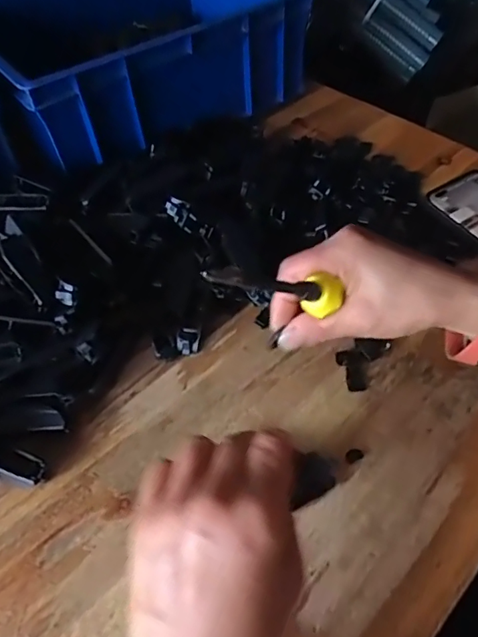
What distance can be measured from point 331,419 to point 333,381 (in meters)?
0.030

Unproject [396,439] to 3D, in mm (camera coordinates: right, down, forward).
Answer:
(106, 80, 338)

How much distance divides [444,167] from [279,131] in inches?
7.54

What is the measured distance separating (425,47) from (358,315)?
0.665 metres

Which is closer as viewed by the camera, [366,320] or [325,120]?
[366,320]

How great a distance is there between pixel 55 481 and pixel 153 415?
73 millimetres

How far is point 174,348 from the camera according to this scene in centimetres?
39.1

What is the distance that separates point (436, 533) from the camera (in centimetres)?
30.1

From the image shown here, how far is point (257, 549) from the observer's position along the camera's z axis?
208 millimetres

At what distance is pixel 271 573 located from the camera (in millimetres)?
208

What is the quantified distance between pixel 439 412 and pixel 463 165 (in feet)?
0.992

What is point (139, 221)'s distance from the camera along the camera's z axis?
435mm

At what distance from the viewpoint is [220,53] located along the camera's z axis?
0.508m

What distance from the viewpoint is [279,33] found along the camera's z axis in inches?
21.13

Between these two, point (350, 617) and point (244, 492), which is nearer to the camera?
point (244, 492)

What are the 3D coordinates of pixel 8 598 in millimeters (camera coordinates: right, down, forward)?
(-129, 156, 304)

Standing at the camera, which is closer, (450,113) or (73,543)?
(73,543)

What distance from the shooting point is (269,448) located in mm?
242

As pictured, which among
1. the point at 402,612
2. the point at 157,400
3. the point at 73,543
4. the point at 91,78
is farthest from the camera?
the point at 91,78

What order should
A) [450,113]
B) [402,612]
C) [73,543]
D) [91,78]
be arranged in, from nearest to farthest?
[402,612], [73,543], [91,78], [450,113]

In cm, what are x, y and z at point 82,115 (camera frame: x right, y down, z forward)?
(-14.8, -19.3, 46.8)

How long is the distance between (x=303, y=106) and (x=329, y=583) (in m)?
0.524

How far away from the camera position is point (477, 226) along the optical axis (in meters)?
0.433
